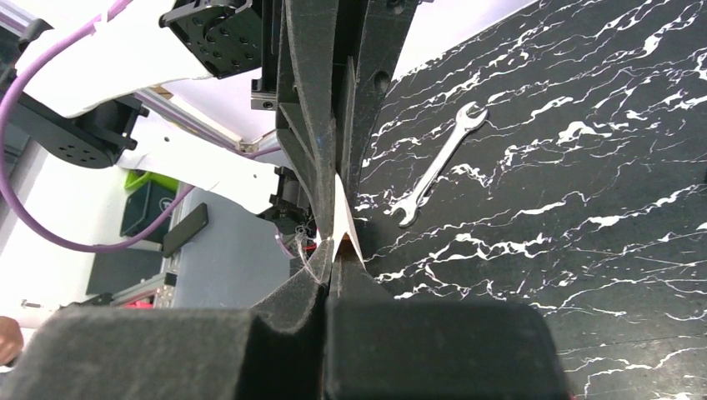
The estimated depth of the surface at <66, 101> from the camera is 13.2 inches.
The range from the camera to the surface at <649, 185> is 15.3 inches.
The z-distance from the camera to the surface at <84, 185> is 87.8 inches.
Between the surface at <517, 291> and the surface at <235, 163>, the object deeper in the scene is the surface at <235, 163>.
